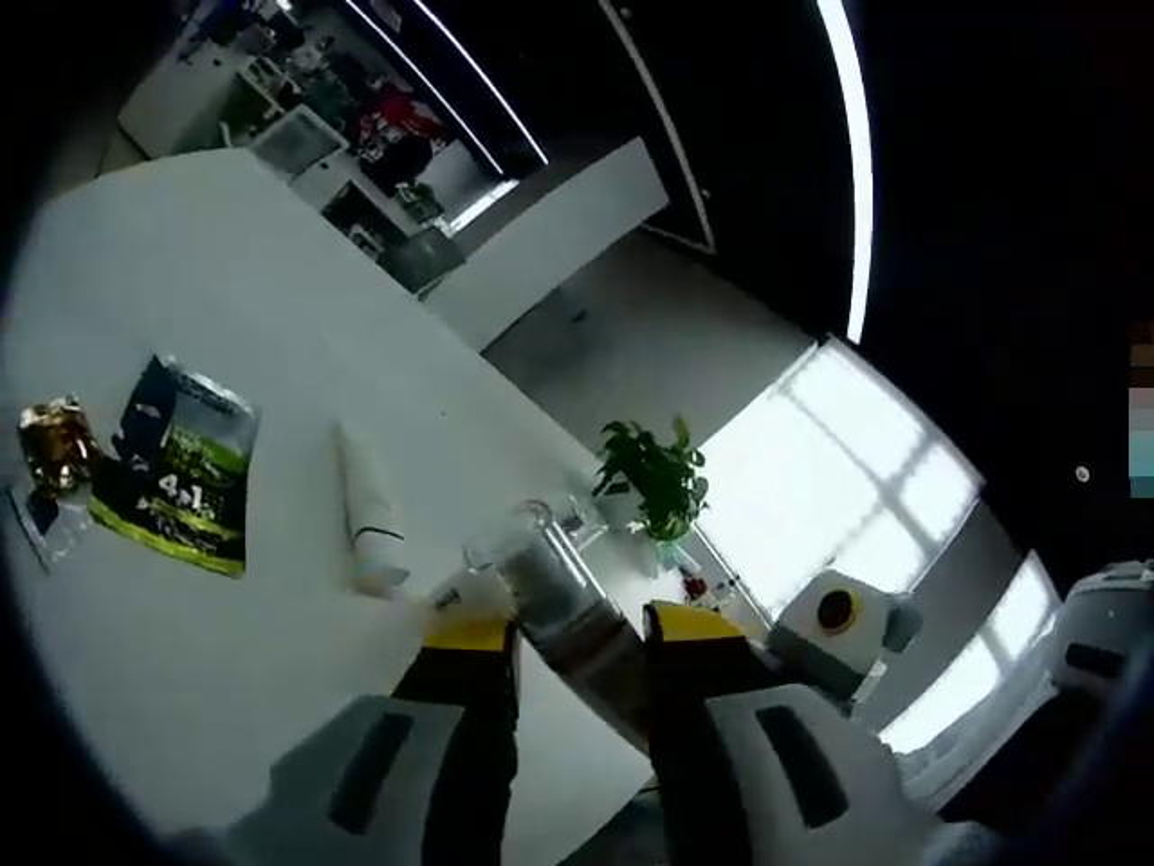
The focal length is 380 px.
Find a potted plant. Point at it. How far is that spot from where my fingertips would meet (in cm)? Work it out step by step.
Where the fingertips would meet: pixel (577, 580), depth ≈ 12.4 cm
Potted plant: pixel (651, 477), depth ≈ 101.3 cm
Ahead = object depth - fingertip depth = 101.3 - 12.4 = 88.9 cm
Right of the fingertips ≈ 18.3 cm
Down from the fingertips ≈ 6.8 cm
Distance = sqrt(ahead^2 + right^2 + down^2) = sqrt(88.9^2 + 18.3^2 + 6.8^2) = 91.0 cm
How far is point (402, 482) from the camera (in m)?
0.38
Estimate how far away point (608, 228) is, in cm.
283.7
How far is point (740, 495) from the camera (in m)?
2.38
